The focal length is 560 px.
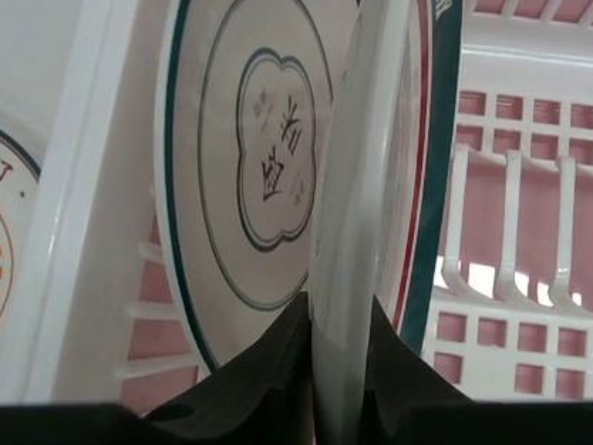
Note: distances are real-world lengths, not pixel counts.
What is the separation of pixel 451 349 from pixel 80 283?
179 mm

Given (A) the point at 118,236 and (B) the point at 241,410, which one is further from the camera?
(A) the point at 118,236

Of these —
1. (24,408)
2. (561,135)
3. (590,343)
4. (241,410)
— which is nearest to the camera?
(24,408)

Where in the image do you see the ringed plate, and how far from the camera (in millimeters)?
(256, 141), 195 millimeters

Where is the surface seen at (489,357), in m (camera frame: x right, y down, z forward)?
(0.094, 0.066, 0.265)

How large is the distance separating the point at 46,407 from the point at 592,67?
0.316 meters

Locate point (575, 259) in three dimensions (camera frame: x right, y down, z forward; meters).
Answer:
(0.138, 0.018, 0.266)

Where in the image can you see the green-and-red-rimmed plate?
(383, 169)

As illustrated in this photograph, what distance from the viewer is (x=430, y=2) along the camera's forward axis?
163 mm

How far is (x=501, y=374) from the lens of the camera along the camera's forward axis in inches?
10.33

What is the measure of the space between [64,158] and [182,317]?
2.48 inches

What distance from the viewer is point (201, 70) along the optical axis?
15.5 centimetres

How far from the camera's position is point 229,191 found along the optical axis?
17.9 centimetres

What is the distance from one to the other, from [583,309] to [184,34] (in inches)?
8.91

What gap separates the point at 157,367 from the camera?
20.5 centimetres

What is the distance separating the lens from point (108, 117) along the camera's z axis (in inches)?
6.48

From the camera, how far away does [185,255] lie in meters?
0.137

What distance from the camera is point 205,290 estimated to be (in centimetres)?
15.5
